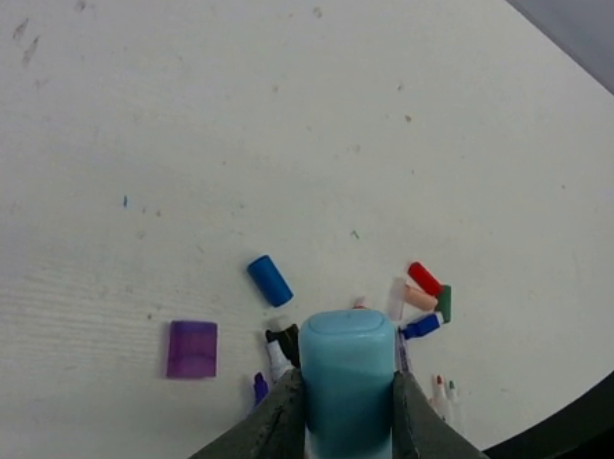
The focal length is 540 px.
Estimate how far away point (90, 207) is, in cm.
27.8
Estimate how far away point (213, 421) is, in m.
0.306
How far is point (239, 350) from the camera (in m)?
0.323
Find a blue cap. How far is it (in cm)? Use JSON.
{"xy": [264, 273], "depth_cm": 32.9}
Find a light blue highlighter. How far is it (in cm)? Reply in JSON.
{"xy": [347, 346], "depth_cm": 12.8}
